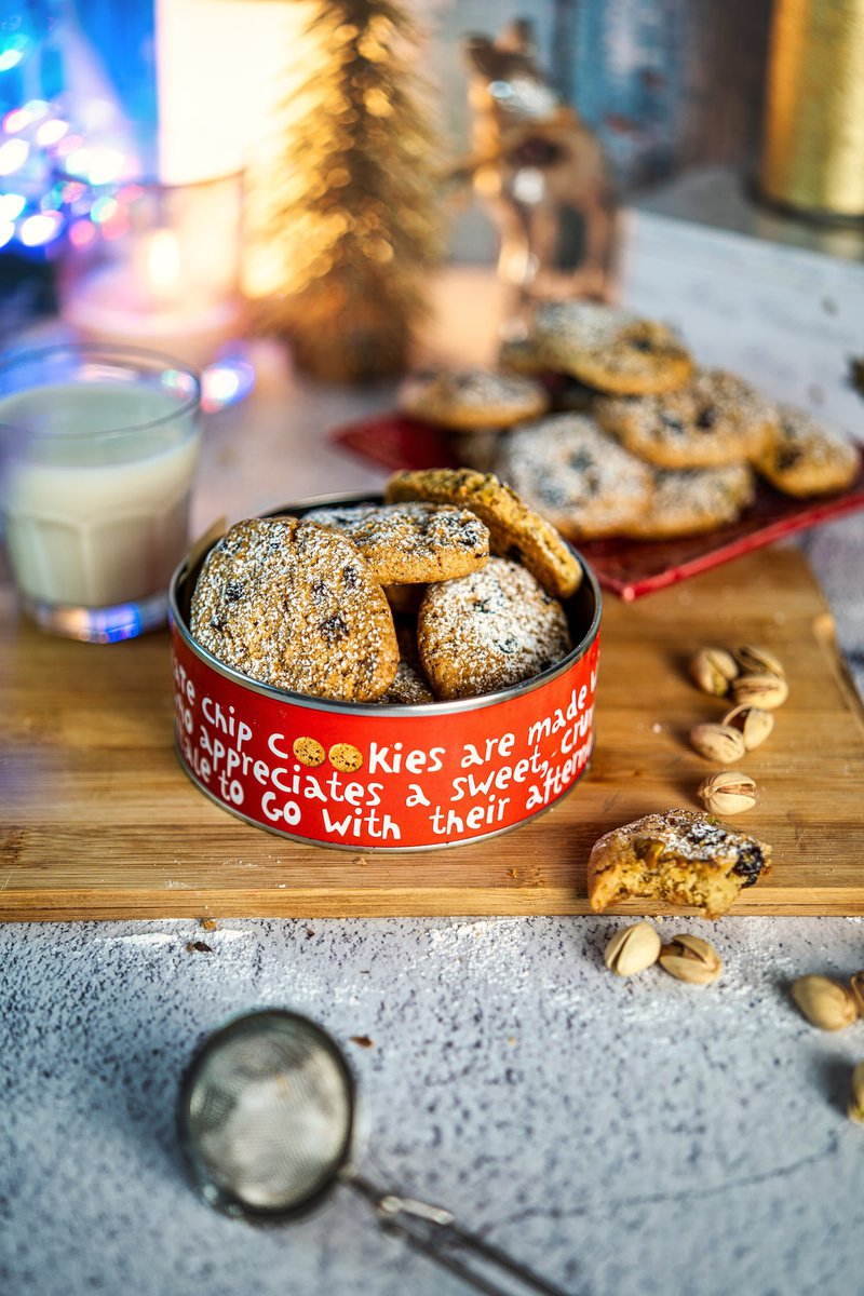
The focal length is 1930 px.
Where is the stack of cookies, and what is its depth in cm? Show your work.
Pixel: (393, 594)
Edges: (190, 613), (579, 578)
Span in pixels = √((579 - 190)² + (613 - 578)²) = 391 px
True span ≈ 12.5 cm
Distance = focal length × true span / span in pixels = 1930 × 12.5 / 391 = 61.7 cm
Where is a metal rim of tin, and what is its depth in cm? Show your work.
Pixel: (375, 706)
Edges: (173, 621), (577, 660)
Span in pixels = √((577 - 173)² + (660 - 621)²) = 406 px
True span ≈ 12.7 cm
Distance = focal length × true span / span in pixels = 1930 × 12.7 / 406 = 60.4 cm
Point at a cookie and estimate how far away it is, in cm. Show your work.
Pixel: (297, 610)
Edges: (206, 558), (395, 673)
Span in pixels = √((395 - 206)² + (673 - 558)²) = 221 px
True span ≈ 7.0 cm
Distance = focal length × true span / span in pixels = 1930 × 7.0 / 221 = 61.1 cm
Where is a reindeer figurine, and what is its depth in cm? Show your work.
Pixel: (537, 175)
Edges: (495, 40), (576, 294)
Span in pixels = √((576 - 495)² + (294 - 40)²) = 267 px
True span ≈ 13.4 cm
Distance = focal length × true span / span in pixels = 1930 × 13.4 / 267 = 96.9 cm
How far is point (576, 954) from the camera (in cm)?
60.0
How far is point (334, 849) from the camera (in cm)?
62.4
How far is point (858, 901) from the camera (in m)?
0.618
